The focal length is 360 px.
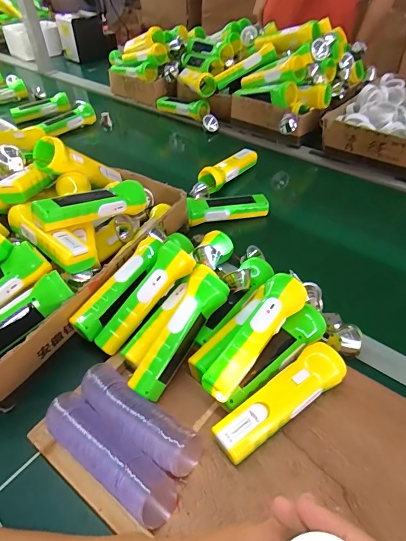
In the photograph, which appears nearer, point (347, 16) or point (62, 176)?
point (62, 176)

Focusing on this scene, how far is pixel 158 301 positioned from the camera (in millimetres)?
476

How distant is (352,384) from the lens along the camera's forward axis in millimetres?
432

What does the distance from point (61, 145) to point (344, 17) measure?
130.5 centimetres

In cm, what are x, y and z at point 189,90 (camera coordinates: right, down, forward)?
(-3.7, -49.5, 102.7)

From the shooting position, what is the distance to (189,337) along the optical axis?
0.438 metres

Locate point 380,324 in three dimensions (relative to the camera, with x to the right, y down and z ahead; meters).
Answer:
(0.269, 0.083, 0.556)

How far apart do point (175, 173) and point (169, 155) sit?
86mm

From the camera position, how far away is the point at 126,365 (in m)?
0.458

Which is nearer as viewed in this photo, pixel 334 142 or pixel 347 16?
pixel 334 142

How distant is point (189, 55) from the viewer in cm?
107.6

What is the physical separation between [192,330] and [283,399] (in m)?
0.129

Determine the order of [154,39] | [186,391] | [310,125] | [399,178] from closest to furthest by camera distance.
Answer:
[186,391] < [399,178] < [310,125] < [154,39]

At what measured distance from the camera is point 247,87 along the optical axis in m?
0.935

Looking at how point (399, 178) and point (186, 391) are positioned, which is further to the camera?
point (399, 178)

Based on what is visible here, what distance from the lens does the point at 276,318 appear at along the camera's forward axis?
1.348 ft

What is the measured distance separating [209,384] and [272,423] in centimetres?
7.8

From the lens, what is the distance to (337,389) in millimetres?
426

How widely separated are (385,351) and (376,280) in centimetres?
16.4

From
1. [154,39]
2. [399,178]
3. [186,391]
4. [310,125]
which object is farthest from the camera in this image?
[154,39]

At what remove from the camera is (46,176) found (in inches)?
21.89

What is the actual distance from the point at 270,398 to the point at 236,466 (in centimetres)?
7.8

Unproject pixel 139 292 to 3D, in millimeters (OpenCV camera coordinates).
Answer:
(-80, 28, 458)
